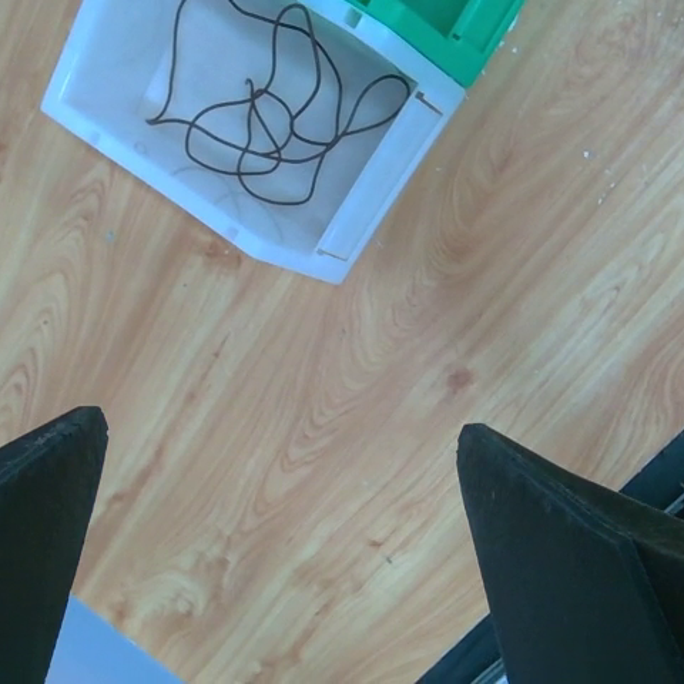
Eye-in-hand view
Should the jaws be shifted right to match up with the white bin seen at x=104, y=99? Answer: no
